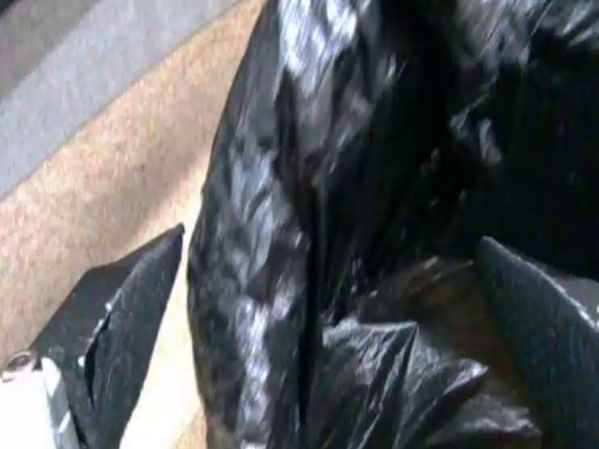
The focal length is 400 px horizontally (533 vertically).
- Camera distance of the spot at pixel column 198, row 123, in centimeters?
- 43.8 centimeters.
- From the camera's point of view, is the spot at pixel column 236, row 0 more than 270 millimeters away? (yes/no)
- Yes.
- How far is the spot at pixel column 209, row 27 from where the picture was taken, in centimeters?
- 47.1 centimeters.
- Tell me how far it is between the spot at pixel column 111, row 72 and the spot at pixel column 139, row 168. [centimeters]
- 7.3 centimeters.
